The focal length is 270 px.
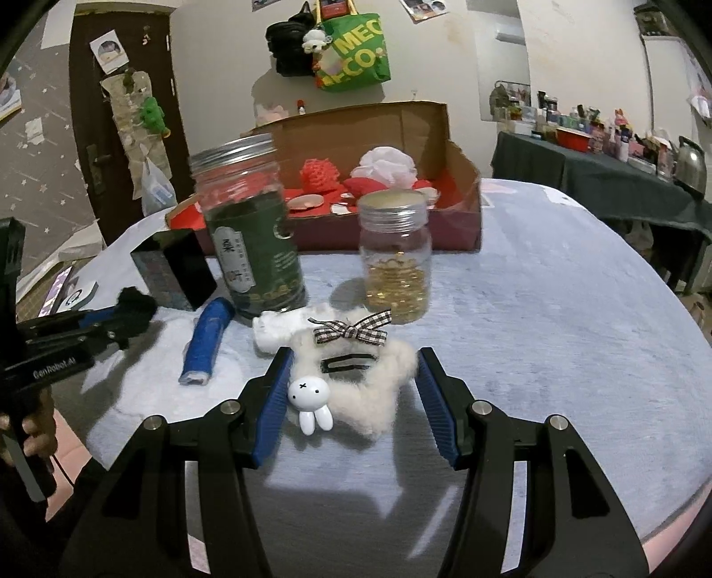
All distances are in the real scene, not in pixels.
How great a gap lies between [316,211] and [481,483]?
351mm

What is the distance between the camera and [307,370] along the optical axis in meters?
0.107

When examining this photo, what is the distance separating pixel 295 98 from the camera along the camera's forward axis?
1.187 meters

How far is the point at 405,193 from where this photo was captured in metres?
0.154

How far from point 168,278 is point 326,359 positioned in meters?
0.175

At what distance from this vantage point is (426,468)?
0.096 m

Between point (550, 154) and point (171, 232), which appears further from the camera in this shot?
point (550, 154)

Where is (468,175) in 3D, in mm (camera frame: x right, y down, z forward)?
(111, -104, 234)

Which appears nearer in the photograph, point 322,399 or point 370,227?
point 322,399

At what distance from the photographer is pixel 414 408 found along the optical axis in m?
0.123

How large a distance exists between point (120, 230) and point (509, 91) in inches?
81.29

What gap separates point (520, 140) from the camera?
0.851 metres

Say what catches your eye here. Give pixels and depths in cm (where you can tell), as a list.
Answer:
- fluffy white hair clip (370, 387): 10.2 cm
- bottles (592, 129)
- green-label jar (249, 231): 15.1 cm
- clear jar (396, 262)
- blue roll (207, 340): 16.3 cm

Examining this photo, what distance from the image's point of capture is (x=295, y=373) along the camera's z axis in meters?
0.105

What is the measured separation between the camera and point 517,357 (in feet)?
0.442

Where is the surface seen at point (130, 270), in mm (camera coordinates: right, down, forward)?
(-340, -20, 318)

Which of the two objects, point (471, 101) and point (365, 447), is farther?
point (471, 101)

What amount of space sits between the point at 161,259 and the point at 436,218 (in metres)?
0.231
